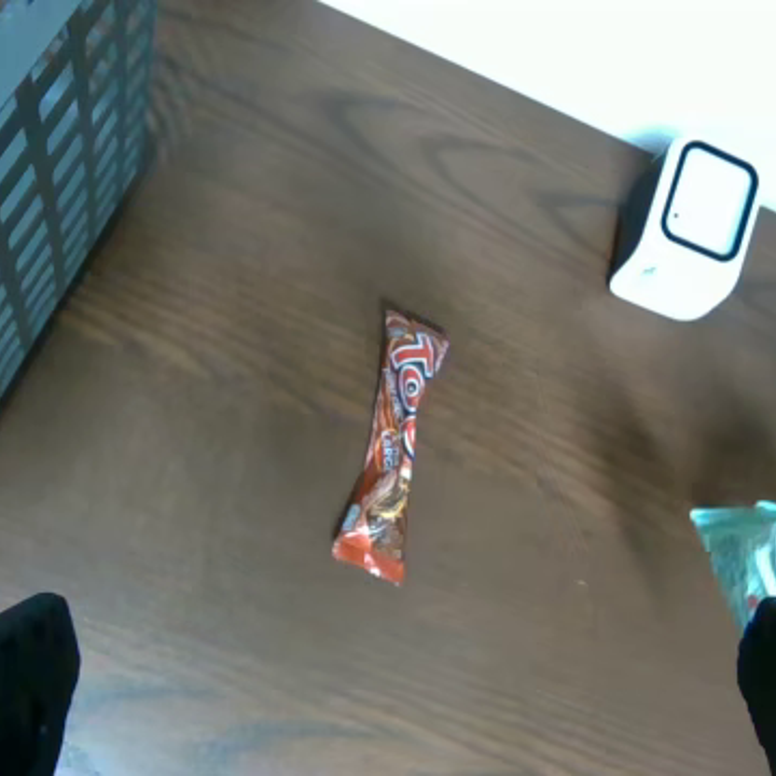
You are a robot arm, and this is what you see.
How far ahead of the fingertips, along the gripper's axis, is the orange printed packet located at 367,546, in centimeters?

29.2 cm

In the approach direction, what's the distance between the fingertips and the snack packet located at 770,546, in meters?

0.165 m

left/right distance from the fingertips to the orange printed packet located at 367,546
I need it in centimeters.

Left by 2.3 cm

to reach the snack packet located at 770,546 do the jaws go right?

Yes

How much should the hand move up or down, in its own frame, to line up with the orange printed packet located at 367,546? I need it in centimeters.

Down by 22.0 cm

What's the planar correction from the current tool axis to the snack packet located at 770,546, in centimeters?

Right by 15.6 cm and down by 11.7 cm

